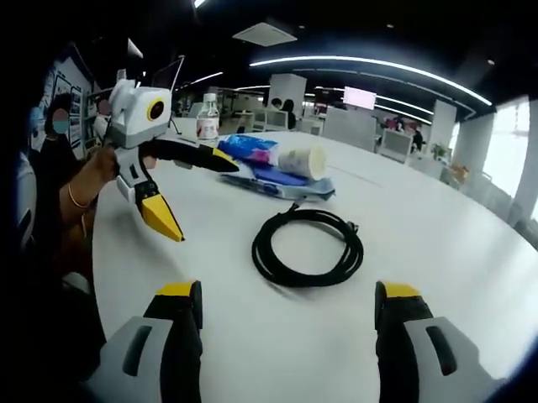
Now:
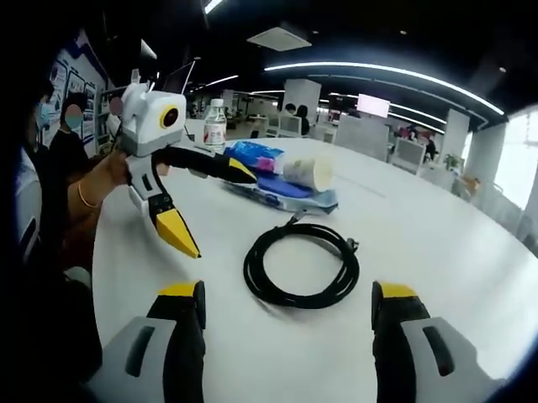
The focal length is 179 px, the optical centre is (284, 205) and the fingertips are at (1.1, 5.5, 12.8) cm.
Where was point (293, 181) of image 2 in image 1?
[289, 171]
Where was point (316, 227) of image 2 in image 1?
[318, 212]
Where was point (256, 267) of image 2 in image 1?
[266, 251]
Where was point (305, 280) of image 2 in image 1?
[314, 261]
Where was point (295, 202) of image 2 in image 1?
[293, 190]
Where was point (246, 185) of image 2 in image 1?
[243, 176]
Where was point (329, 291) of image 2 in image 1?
[337, 270]
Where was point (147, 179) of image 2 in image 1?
[134, 168]
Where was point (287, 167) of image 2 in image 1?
[282, 157]
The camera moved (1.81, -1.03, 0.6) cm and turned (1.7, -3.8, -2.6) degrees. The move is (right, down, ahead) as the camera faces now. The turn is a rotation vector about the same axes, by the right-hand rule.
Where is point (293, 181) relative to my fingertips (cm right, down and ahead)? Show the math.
Match in image 1: (289, 171)
Lens distortion: small
With the camera's turn undone = (289, 171) rotated by (-1.7, 3.8, 2.6) degrees = (302, 177)
Parallax in x = 302 − 293 = 9 px, too small to triangulate
Depth ≈ 35.3 cm
Right of the camera = (x − centre x) × depth ÷ focal length = (293 − 284) × 35.3 ÷ 179 = 1.8 cm
Down from the camera = (y − centre y) × depth ÷ focal length = (181 − 205) × 35.3 ÷ 179 = -4.7 cm
From the fingertips = (right, down, depth) − fingertips = (1.8, -4.7, 35.3) − (1.1, 5.5, 12.8) = (0.7, -10.2, 22.5) cm
Between the fingers? no
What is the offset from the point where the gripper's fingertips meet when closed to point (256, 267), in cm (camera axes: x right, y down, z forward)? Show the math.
Match in image 1: (266, 251)
Lens distortion: small
With the camera's turn undone = (266, 251) rotated by (-1.7, 3.8, 2.6) degrees = (276, 256)
Parallax in x = 276 − 256 = 20 px
Pixels from centre = 276 − 284 = -8 px
Depth = (focal length × move right − pixels from centre × move ahead) ÷ parallax = (179 × 1.81 − (-8) × 0.6) ÷ 20 = (323.99 − (-4.8)) ÷ 20 = 328.79 ÷ 20 = 16.4 cm
Right of the camera ≈ -2.6 cm
Down from the camera ≈ 6.0 cm
From the fingertips = (right, down, depth) − fingertips = (-2.6, 6.0, 16.4) − (1.1, 5.5, 12.8) = (-3.7, 0.5, 3.6) cm
Between the fingers? no
